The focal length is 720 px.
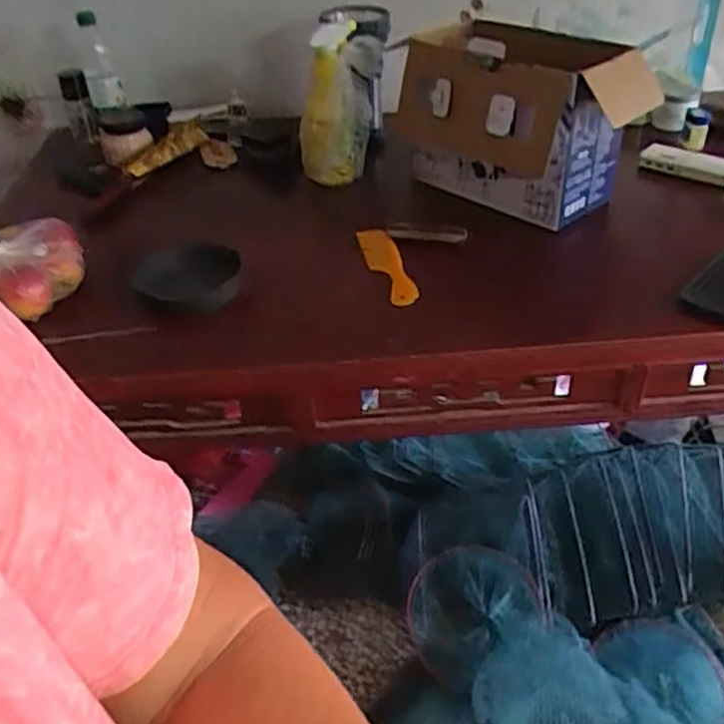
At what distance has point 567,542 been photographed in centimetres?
126.2

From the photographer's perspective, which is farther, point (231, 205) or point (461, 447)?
point (461, 447)

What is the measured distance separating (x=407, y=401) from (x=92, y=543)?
650mm

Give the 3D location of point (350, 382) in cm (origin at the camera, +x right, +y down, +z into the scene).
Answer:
(-1.3, 2.3, 81.5)

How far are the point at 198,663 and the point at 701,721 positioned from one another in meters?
1.07

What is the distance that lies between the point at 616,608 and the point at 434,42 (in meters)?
0.93

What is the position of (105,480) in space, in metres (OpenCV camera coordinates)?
(-0.091, 0.042, 0.256)

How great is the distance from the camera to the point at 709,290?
1010mm

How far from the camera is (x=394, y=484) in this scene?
1.41 metres

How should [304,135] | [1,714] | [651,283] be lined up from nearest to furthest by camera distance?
[1,714] < [651,283] < [304,135]

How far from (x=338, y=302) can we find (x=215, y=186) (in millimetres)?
304

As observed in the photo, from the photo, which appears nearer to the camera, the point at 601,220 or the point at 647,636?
the point at 601,220

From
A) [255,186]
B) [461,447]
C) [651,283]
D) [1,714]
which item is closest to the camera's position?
[1,714]

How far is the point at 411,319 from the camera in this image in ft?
3.53

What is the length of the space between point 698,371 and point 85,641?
0.81 meters

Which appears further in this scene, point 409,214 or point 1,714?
point 409,214

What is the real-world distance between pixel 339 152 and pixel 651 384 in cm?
53.7

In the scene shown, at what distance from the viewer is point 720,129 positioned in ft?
3.79

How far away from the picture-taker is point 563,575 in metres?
1.24

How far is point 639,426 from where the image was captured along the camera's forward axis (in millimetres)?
1556

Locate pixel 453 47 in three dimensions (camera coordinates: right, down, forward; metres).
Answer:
(0.117, -0.402, 0.919)

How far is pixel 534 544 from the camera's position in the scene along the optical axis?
1.22 m

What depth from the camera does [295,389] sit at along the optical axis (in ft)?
2.68
